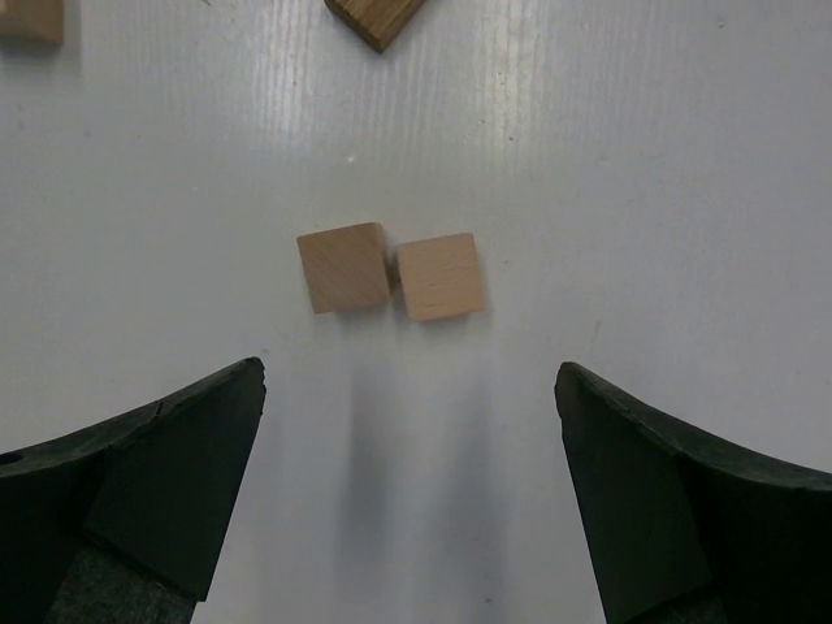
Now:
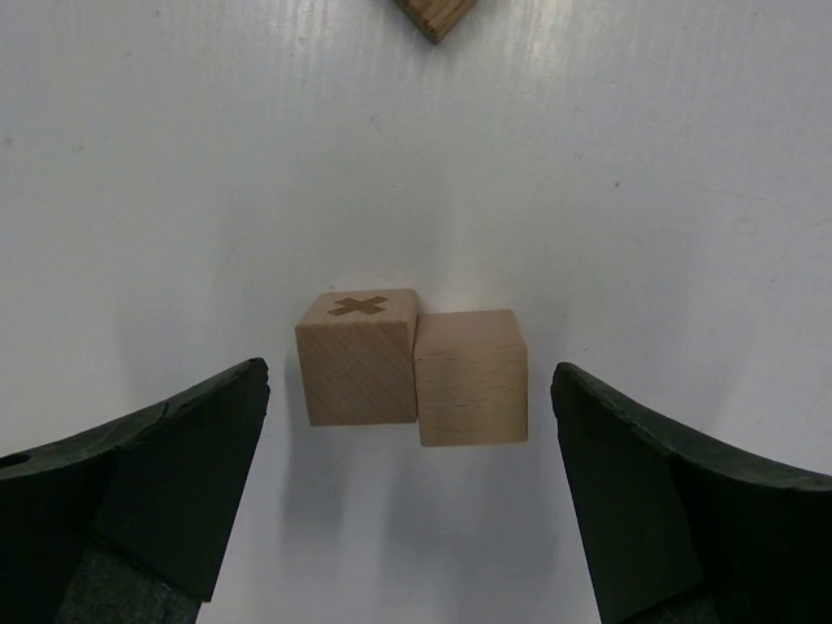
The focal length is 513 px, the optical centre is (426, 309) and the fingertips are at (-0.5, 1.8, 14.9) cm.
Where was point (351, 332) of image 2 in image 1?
[337, 237]
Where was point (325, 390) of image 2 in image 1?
[322, 282]
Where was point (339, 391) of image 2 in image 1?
[333, 282]
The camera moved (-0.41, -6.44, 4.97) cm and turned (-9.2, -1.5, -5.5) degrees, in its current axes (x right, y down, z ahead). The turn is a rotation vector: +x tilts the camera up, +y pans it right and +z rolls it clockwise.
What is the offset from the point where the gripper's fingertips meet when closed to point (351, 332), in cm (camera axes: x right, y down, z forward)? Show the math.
In image 1: (337, 237)
Lens distortion: small
With the camera's turn undone = (337, 237) rotated by (9.2, 1.5, 5.5) degrees = (359, 143)
Parallax in y = 143 - 332 = -189 px
Pixels from centre = 143 - 309 = -166 px
Depth = (focal length · move down - pixels from centre · move ahead) / parallax = (513 · (-6.44) - (-166) · 4.97) / (-189) = (-3303.72 - (-825.02)) / (-189) = -2478.7 / (-189) = 13.1 cm
Right of the camera = (x - centre x) · depth / focal length = (351 - 426) · 13.1 / 513 = -1.9 cm
Down from the camera = (y - centre y) · depth / focal length = (332 - 309) · 13.1 / 513 = 0.6 cm
Offset = (right, down, depth) - fingertips = (-1.9, 0.6, 13.1) - (-0.5, 1.8, 14.9) = (-1.4, -1.2, -1.8) cm
If I closed now, would that point be between the fingertips? no
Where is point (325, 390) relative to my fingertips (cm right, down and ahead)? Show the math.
In image 1: (322, 282)
Lens distortion: small
With the camera's turn undone = (322, 282) rotated by (9.2, 1.5, 5.5) degrees = (341, 189)
Parallax in y = 189 - 390 = -201 px
Pixels from centre = 189 - 309 = -120 px
Depth = (focal length · move down - pixels from centre · move ahead) / parallax = (513 · (-6.44) - (-120) · 4.97) / (-201) = (-3303.72 - (-596.4)) / (-201) = -2707.32 / (-201) = 13.5 cm
Right of the camera = (x - centre x) · depth / focal length = (325 - 426) · 13.5 / 513 = -2.7 cm
Down from the camera = (y - centre y) · depth / focal length = (390 - 309) · 13.5 / 513 = 2.1 cm
Offset = (right, down, depth) - fingertips = (-2.7, 2.1, 13.5) - (-0.5, 1.8, 14.9) = (-2.2, 0.3, -1.4) cm
If I closed now, would that point be between the fingertips? maybe
